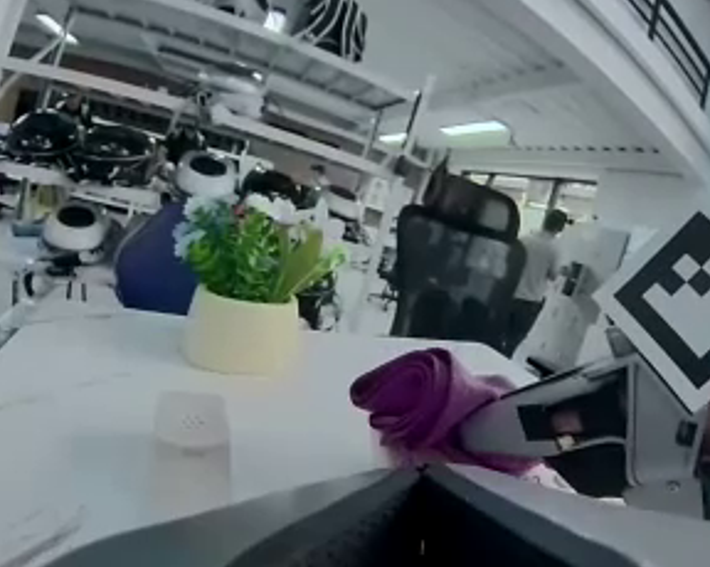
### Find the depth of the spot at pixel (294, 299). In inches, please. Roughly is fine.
17 in

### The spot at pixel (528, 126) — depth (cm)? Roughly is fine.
398 cm

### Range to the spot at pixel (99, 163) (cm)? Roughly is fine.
138 cm

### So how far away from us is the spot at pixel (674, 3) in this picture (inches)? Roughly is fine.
89 in

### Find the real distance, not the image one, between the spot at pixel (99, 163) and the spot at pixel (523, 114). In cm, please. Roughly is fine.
398 cm

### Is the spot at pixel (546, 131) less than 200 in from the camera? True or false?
True

